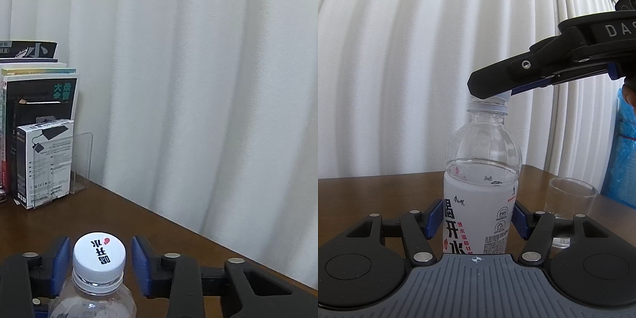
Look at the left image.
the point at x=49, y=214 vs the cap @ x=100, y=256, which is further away the point at x=49, y=214
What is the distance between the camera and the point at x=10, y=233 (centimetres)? ~41.0 centimetres
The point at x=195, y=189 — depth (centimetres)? ~52.7 centimetres
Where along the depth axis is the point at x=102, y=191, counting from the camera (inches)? ~23.5 inches
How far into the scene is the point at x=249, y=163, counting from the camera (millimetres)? ~453 millimetres
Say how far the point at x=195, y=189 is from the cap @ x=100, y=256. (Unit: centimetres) ~41.5 centimetres
